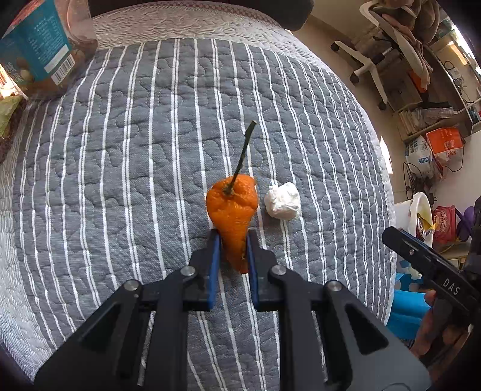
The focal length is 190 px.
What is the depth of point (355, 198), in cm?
19.6
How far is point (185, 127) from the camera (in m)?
0.152
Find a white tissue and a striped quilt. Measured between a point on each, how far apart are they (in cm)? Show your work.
White tissue: pixel (281, 200), depth: about 14.3 cm
Striped quilt: pixel (109, 170), depth: about 12.4 cm
Difference in the image plane: about 14.0 cm
Depth difference = 14.3 - 12.4 = 1.9 cm
Total distance = sqrt(difference in the image plane^2 + depth difference^2) = sqrt(14.0^2 + 1.9^2) = 14.1 cm
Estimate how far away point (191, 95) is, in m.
0.158
